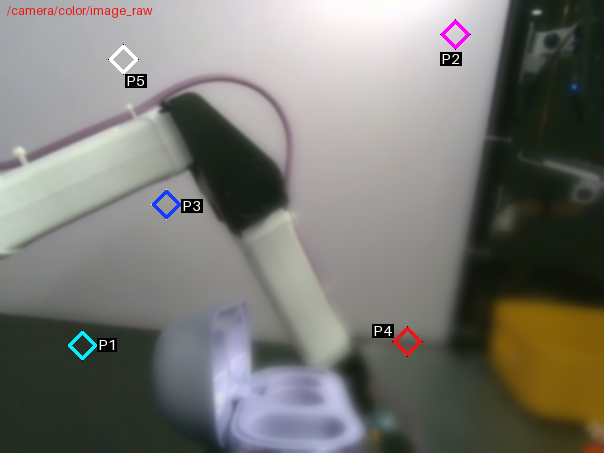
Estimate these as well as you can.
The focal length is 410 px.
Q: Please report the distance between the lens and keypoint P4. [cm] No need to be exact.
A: 81 cm
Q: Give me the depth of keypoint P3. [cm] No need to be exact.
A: 76 cm
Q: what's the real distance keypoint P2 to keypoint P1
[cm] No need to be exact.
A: 83 cm
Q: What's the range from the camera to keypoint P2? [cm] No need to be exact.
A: 69 cm
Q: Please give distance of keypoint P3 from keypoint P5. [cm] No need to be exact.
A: 26 cm
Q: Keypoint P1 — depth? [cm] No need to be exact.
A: 70 cm
